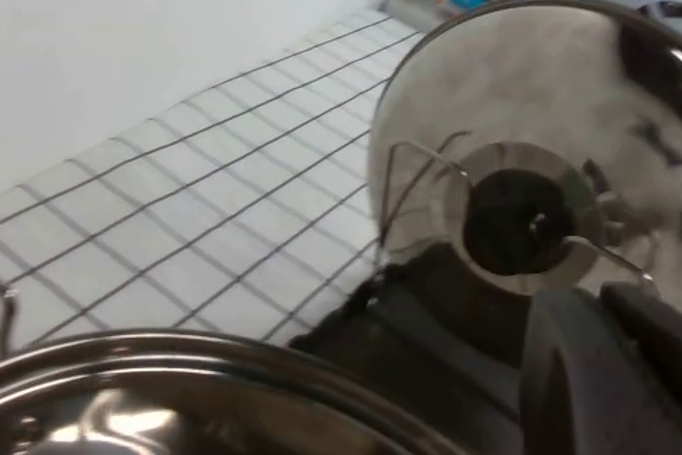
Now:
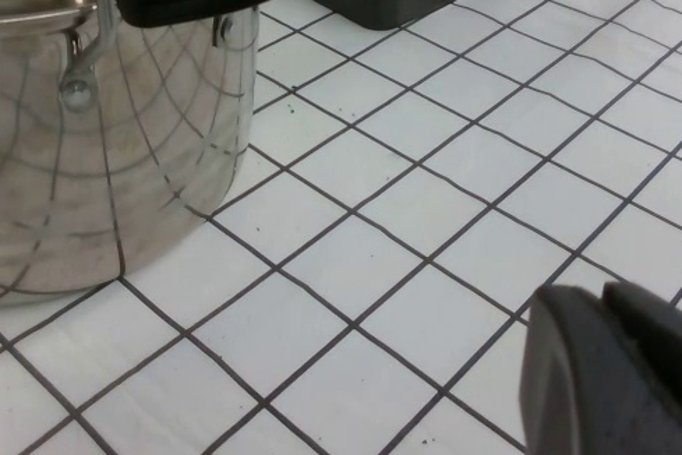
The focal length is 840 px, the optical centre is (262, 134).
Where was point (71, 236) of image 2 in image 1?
out of view
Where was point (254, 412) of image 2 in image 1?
out of view
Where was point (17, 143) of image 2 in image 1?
out of view
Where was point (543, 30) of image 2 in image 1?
out of view
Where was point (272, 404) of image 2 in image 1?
out of view
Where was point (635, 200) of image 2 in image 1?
out of view
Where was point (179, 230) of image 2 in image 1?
out of view
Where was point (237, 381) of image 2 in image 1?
out of view
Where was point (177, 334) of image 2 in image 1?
out of view
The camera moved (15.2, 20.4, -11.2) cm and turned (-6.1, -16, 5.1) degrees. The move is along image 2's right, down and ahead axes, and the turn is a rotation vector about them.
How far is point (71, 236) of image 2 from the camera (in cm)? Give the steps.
Match in image 1: out of view, so can't triangulate
Estimated depth: about 31.0 cm
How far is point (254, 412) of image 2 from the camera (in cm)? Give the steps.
Match in image 1: out of view, so can't triangulate
Estimated depth: about 30.1 cm
